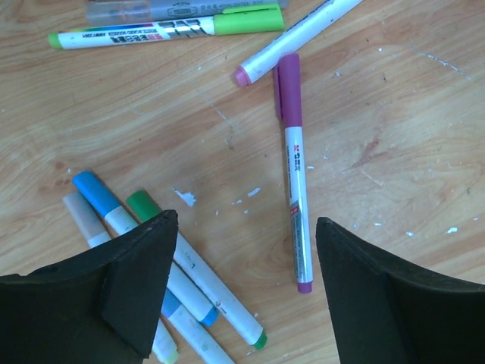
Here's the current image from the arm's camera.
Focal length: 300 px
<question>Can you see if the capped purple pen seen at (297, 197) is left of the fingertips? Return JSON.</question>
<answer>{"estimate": false}</answer>
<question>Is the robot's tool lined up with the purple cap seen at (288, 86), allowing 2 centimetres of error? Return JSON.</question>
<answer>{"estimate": false}</answer>
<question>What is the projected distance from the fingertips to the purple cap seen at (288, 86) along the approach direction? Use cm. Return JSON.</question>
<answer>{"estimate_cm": 7.2}</answer>
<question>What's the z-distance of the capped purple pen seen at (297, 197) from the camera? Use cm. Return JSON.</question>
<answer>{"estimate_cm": 17.5}</answer>
